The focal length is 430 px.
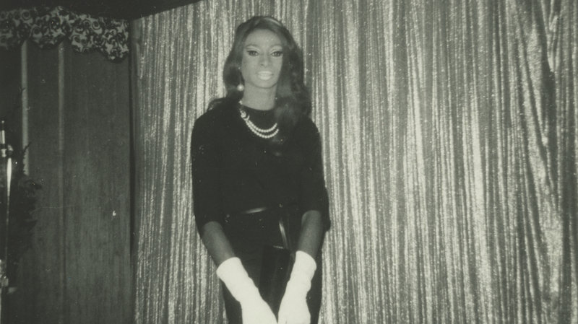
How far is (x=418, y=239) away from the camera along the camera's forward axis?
2191 millimetres

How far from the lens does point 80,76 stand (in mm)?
3189

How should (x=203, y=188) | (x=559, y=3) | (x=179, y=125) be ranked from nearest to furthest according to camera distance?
(x=203, y=188) → (x=559, y=3) → (x=179, y=125)

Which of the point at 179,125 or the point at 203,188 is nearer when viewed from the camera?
the point at 203,188

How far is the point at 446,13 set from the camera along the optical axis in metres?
2.15

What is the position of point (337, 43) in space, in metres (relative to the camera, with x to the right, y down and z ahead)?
(0.28, -0.67, 2.45)

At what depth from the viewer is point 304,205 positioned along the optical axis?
5.29 feet

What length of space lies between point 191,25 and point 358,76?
1.30 meters

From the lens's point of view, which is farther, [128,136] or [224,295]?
[128,136]

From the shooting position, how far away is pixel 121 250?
130 inches

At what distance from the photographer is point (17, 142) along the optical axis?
3037mm

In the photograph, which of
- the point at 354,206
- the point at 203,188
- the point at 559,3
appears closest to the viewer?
the point at 203,188

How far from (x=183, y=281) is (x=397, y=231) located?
5.00ft

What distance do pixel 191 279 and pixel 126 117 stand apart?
1364 millimetres

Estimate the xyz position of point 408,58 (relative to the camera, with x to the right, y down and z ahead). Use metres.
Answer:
(0.62, -0.53, 2.24)

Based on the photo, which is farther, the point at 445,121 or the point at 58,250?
the point at 58,250

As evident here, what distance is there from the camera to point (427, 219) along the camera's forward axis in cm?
217

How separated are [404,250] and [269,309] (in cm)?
107

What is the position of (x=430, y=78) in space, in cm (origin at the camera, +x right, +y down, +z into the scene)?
(71, -42, 219)

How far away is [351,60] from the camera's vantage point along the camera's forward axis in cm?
241

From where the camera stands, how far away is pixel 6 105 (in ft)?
10.1

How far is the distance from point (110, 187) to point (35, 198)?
0.51 meters

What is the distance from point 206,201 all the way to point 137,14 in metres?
2.29
